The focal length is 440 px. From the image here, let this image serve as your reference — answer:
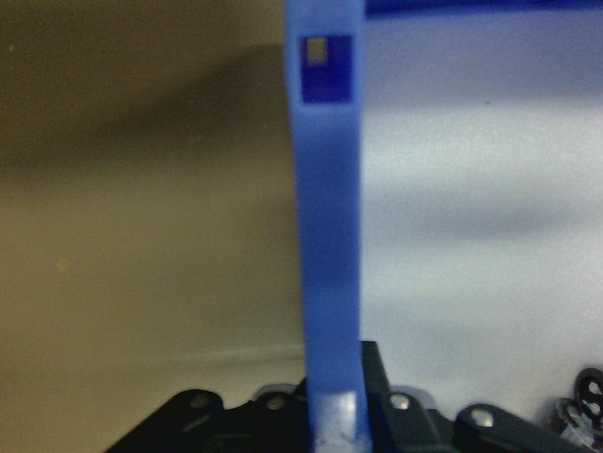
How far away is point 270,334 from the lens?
0.869 feet

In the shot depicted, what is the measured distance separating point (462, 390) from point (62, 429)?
26.3 centimetres

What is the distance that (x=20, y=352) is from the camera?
272 mm

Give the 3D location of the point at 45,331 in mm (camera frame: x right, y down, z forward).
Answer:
(-159, 64, 266)

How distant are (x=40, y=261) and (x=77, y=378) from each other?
0.081 meters

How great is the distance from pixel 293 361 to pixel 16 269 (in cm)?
17.2

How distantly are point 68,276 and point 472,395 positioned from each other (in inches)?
10.18

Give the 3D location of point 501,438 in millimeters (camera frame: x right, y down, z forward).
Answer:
(44, 48, 99)

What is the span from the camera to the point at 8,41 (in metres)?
0.218

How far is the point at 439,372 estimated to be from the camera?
270mm

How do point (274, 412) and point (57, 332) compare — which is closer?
point (274, 412)

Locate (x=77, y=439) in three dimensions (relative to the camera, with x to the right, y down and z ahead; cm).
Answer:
(-15.3, 14.2, 29.1)

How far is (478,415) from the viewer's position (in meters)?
0.105

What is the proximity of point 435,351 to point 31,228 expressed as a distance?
247mm

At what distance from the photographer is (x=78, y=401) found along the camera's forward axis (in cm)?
28.2

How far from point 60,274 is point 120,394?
0.288 ft

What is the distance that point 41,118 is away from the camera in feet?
0.745

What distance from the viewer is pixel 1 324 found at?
0.877ft

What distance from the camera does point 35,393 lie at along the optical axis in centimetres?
28.0

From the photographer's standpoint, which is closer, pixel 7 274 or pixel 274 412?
pixel 274 412

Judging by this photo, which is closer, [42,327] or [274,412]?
[274,412]
